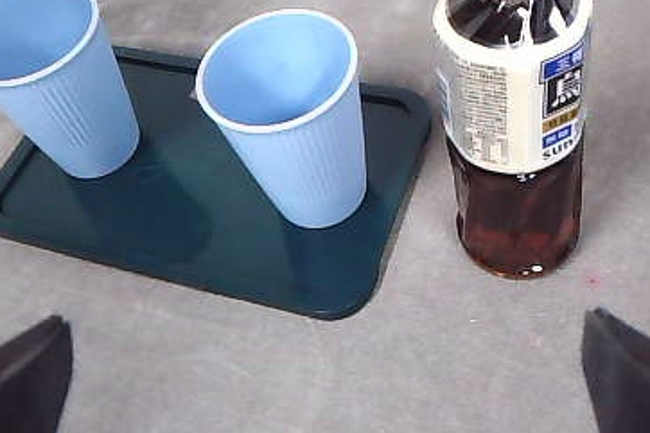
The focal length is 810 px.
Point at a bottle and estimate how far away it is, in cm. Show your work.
Location: (510, 20)
Opposite edges: (436, 84), (582, 92)
Size in pixels = sqrt((582 - 436)**2 + (92 - 84)**2) = 146 px
Physical size ~ 5.9 cm
Distance = focal length * physical size / size in pixels = 810 * 5.9 / 146 = 32.7 cm
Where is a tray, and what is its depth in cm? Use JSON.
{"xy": [178, 214], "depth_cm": 49.3}
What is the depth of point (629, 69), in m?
0.50
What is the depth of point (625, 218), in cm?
43.9
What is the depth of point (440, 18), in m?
0.32
